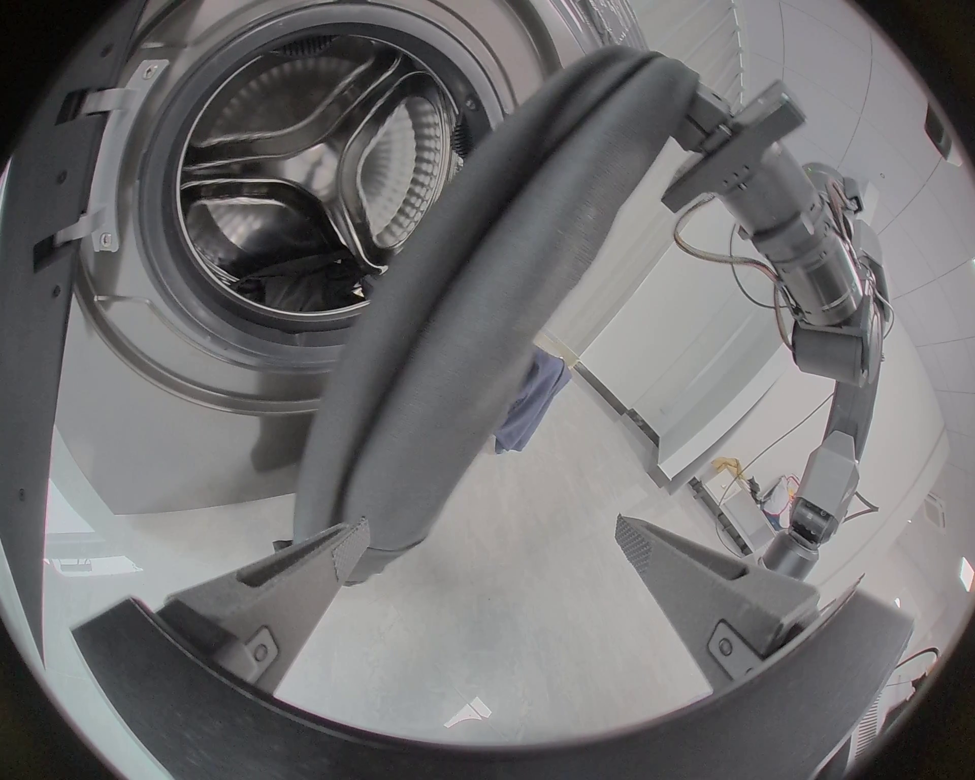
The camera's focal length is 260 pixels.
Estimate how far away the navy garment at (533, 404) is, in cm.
72.1
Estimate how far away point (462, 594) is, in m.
0.431
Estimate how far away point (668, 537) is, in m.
0.067
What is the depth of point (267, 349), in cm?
20.4
